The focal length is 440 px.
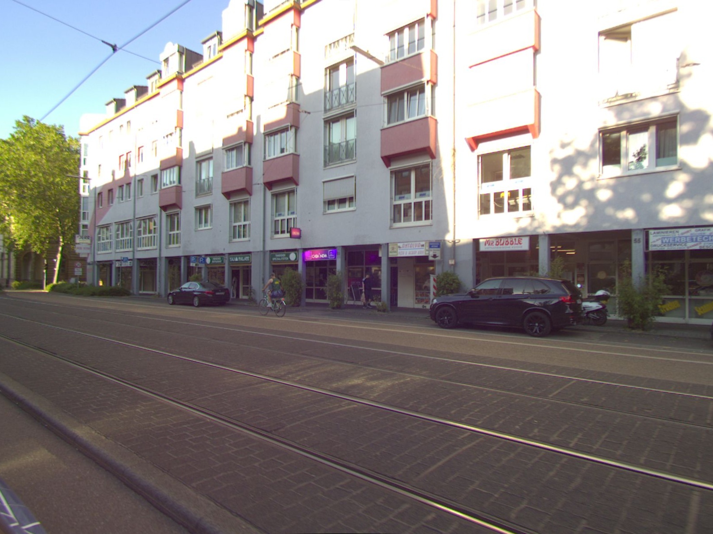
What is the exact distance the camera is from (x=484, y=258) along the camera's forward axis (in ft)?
64.9

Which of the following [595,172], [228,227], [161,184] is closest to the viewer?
[595,172]

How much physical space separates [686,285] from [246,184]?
70.8ft

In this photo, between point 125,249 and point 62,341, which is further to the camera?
point 125,249

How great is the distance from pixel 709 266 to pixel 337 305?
15.4m

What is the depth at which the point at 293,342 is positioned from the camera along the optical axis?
13.2 m

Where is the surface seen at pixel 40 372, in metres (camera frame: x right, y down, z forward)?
(-5.75, 1.86, 7.98)

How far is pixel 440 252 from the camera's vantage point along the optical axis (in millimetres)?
17837

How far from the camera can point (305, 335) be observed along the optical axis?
15.4 metres

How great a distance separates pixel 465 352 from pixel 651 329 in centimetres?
609

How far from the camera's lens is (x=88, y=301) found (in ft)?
121

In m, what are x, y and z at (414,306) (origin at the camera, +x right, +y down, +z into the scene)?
(2.92, 1.93, 22.51)

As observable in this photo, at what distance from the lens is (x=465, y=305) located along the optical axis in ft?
47.8

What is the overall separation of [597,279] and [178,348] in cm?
1682

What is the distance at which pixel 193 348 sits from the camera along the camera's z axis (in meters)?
10.9

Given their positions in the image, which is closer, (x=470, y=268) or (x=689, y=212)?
(x=689, y=212)

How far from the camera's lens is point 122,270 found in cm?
3646

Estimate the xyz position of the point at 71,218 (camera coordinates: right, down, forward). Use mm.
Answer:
(-29984, -4980, 46176)

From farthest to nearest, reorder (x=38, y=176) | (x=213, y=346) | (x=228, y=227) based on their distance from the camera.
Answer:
(x=38, y=176) > (x=228, y=227) > (x=213, y=346)

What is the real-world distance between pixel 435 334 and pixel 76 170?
48.5m

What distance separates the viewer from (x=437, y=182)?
18.4 meters

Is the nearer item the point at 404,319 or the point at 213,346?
the point at 213,346

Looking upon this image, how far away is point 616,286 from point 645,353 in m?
7.32
